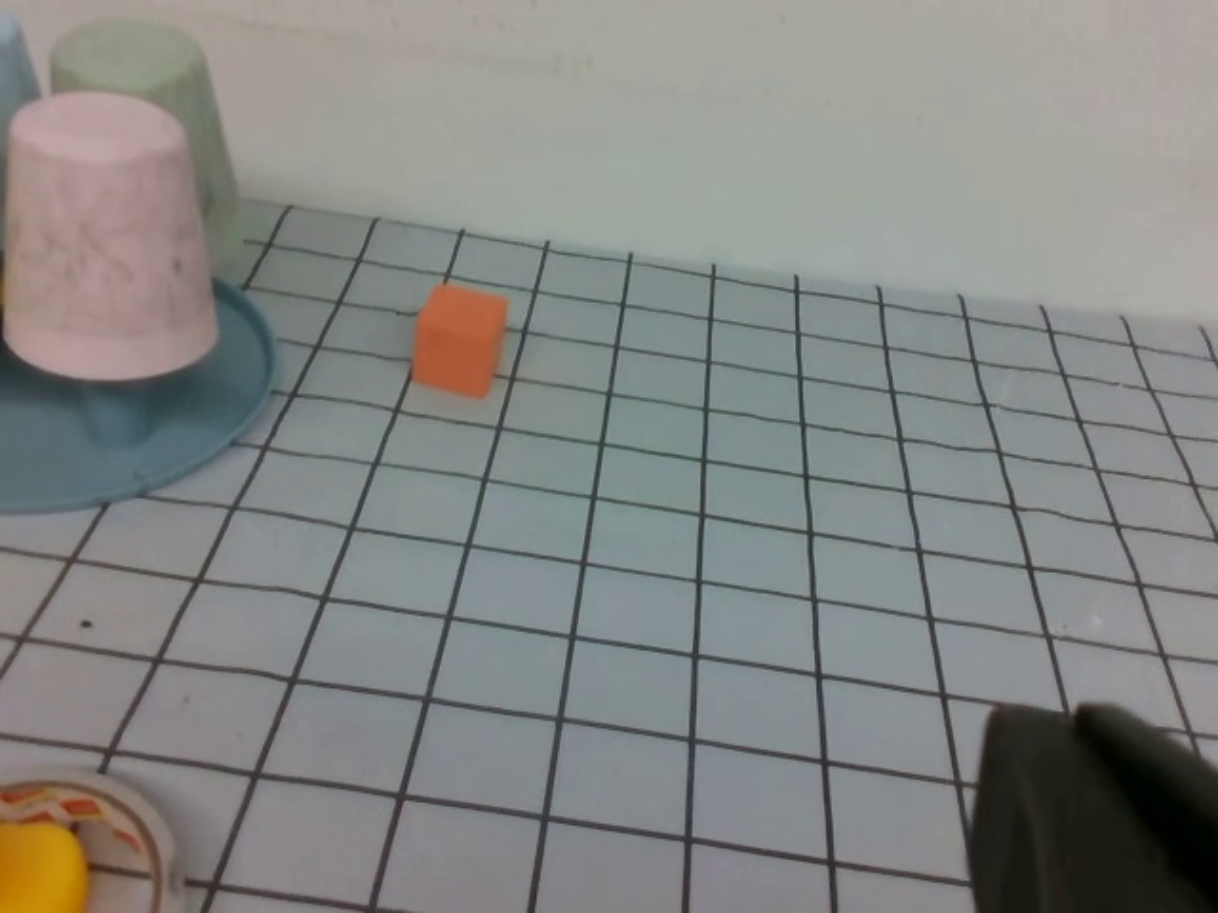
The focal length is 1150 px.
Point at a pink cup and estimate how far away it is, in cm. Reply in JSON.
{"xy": [107, 274], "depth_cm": 41.6}
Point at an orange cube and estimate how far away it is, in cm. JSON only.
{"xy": [459, 333], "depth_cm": 54.1}
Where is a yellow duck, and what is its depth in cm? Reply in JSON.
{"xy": [44, 870], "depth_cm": 32.9}
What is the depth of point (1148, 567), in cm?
53.4
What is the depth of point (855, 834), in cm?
40.7
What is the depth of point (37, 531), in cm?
45.7
